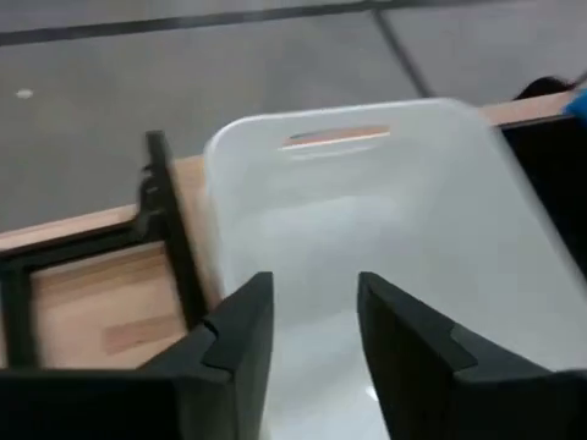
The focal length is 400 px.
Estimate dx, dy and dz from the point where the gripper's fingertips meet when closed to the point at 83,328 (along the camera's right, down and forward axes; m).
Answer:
(-0.200, 0.079, 0.246)

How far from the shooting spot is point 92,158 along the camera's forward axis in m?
1.309

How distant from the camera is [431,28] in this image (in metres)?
1.984

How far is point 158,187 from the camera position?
0.799ft

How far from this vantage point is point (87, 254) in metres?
0.376

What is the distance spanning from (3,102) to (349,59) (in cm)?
135.1

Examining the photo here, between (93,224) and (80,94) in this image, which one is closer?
(93,224)

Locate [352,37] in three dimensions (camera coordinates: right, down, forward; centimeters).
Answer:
(27.3, -84.4, 183.7)

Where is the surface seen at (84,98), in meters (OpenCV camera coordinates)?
(-0.750, -0.438, 1.404)

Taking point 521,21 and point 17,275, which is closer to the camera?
point 17,275

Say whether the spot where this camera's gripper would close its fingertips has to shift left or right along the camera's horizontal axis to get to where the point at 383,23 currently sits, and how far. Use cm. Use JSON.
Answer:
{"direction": "right", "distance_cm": 42.6}

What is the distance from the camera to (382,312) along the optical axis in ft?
0.276

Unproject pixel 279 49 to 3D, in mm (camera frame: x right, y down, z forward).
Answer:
(-61, -733, 1704)

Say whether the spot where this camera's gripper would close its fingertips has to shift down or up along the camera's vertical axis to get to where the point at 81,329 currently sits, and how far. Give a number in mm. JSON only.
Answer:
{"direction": "down", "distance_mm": 80}

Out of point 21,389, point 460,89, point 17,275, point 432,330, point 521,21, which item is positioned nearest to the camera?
point 21,389

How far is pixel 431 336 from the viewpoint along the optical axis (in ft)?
0.226

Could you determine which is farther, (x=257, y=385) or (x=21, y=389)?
(x=257, y=385)

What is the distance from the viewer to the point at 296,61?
169.0 centimetres

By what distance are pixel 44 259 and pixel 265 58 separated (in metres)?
1.495

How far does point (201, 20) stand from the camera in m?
1.687

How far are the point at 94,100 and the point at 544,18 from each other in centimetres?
237.1

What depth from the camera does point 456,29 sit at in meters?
2.019

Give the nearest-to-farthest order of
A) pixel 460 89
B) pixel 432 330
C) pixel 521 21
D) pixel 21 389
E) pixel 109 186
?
pixel 21 389 < pixel 432 330 < pixel 109 186 < pixel 460 89 < pixel 521 21

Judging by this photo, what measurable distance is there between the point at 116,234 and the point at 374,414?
284 millimetres

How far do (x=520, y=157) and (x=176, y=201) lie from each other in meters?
0.283

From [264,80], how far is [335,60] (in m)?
0.355

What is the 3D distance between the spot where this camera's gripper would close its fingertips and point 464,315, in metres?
0.231
